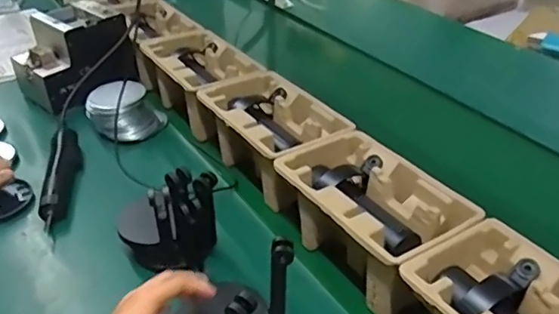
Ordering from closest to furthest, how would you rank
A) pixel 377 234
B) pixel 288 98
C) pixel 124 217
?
pixel 377 234, pixel 124 217, pixel 288 98

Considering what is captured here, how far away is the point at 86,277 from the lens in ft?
2.156

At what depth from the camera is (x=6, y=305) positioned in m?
0.632

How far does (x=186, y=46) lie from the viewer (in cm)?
102.0

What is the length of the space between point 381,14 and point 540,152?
2.385 feet

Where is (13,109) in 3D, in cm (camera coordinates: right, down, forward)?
(-49.6, -9.0, 102.2)

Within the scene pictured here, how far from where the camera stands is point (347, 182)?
69.6cm

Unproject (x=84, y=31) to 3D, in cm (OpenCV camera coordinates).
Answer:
(-34.3, -22.2, 96.4)

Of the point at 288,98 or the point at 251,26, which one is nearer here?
the point at 288,98

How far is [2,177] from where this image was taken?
76.0 cm

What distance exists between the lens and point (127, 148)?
92.9cm

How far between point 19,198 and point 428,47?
1.162 m

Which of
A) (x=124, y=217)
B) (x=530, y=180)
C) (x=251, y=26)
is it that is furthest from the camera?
(x=251, y=26)

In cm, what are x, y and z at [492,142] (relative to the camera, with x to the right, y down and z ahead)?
(45.8, -3.2, 117.4)

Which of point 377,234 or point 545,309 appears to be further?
point 377,234

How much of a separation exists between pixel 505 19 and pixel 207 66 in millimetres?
2069

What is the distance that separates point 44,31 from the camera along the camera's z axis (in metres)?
0.977

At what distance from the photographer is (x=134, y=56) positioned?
1052 mm

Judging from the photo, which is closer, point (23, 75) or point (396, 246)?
point (396, 246)

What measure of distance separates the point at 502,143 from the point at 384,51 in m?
0.604

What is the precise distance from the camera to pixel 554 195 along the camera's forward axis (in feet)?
3.533

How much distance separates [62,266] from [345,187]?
0.368 m

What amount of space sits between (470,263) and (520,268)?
64 millimetres
